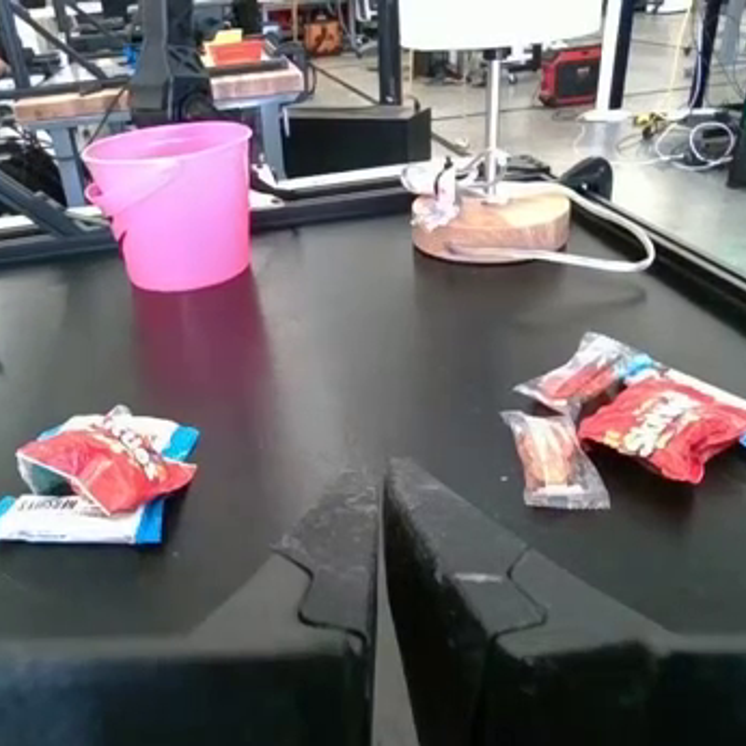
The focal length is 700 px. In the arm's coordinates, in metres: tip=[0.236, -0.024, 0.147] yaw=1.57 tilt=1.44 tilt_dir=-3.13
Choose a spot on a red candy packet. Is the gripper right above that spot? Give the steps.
Red candy packet: at (100, 462)
Going straight down, the gripper lands: below the image
Offset right in the image ≈ -0.120 m
Offset up in the image ≈ 0.196 m
Image right, in the arm's axes = (cos(yaw), sin(yaw)) = (cos(1.57), sin(1.57)) = (0.001, 1.000)
Image up, in the arm's axes = (-sin(yaw), cos(yaw)) = (-1.000, 0.001)
Move = offset right * image right + offset up * image up = -0.120 * (0.001, 1.000) + 0.196 * (-1.000, 0.001) = (-0.196, -0.120) m
Goal = tip + move = (0.236, -0.024) + (-0.196, -0.120) = (0.040, -0.144) m
Distance to move = sqrt((-0.196)^2 + (-0.120)^2) = 0.230 m
Lined up (within 0.02 m)? 0.230 >= 0.02, so no
